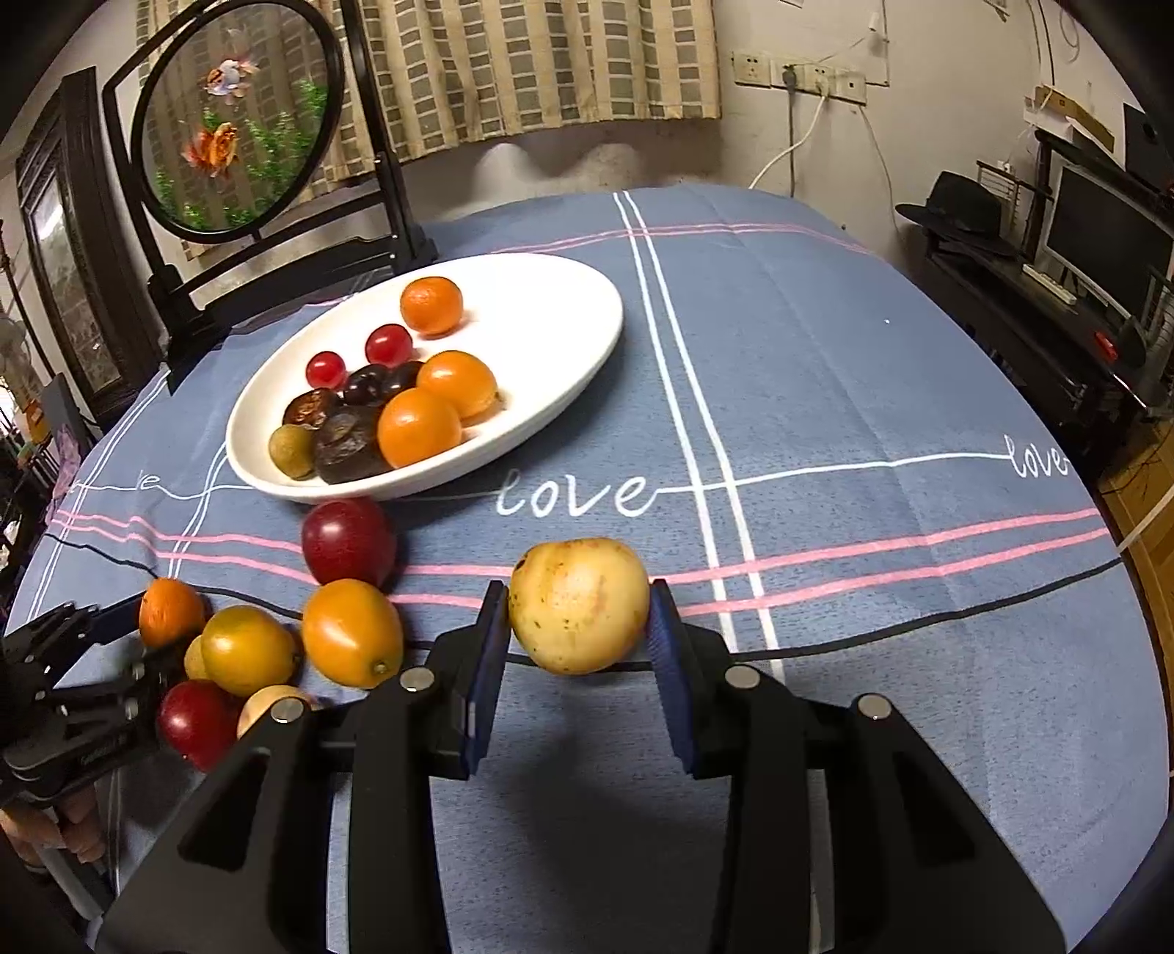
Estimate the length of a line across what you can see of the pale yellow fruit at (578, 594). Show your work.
Real size: about 3.6 cm
Edge pixels: (574, 540), (585, 673)
Apparent size = sqrt((585 - 574)^2 + (673 - 540)^2) = 133 px
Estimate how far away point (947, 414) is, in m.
0.173
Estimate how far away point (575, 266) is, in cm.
28.2
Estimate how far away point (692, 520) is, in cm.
16.7
